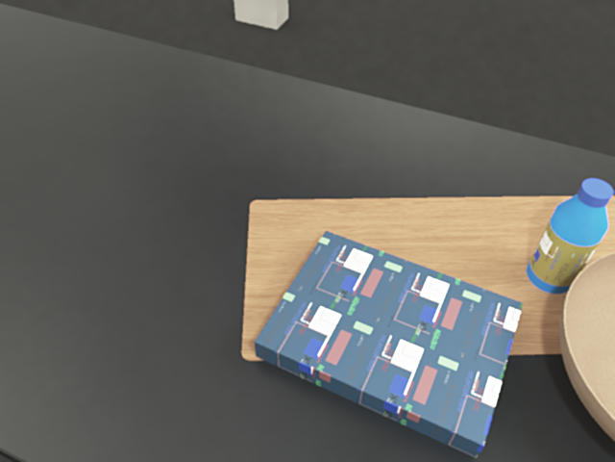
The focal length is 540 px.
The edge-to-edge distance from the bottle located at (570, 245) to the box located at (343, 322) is 5.7 cm.
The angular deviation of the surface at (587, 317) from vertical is 49°.
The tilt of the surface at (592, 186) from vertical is 90°.
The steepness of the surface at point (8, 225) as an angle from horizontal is 0°.
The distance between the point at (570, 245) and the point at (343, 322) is 25.6 cm.
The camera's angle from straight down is 43°.
